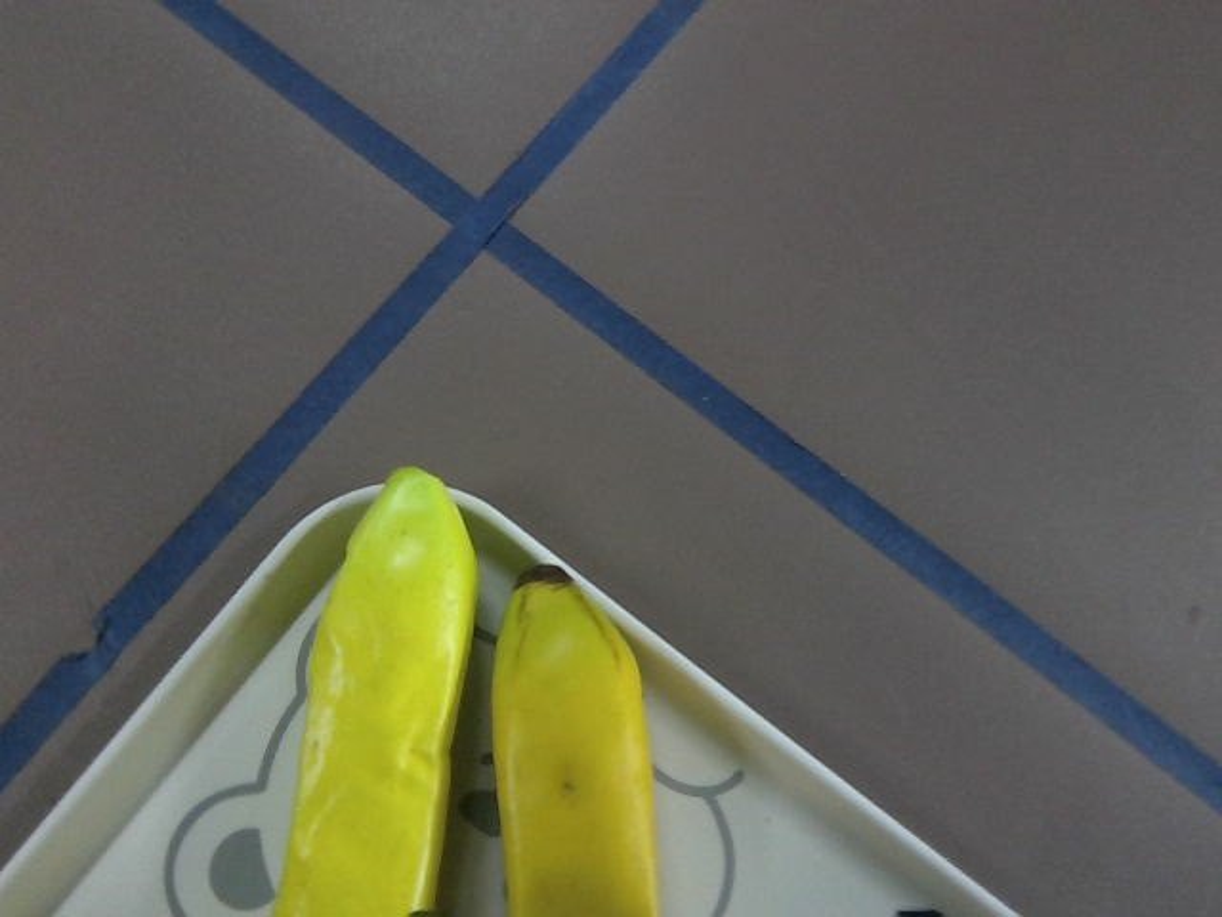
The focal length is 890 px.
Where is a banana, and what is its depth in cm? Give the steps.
Pixel: (569, 740)
Endpoints: (493, 748), (647, 737)
Size in the image = sqrt((647 - 493)^2 + (748 - 737)^2) = 154 px
Actual size: about 3.1 cm
Distance = focal length * actual size / size in the image = 890 * 3.1 / 154 = 17.9 cm
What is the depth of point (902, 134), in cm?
24.6
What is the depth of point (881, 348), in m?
0.232
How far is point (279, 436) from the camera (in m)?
0.215
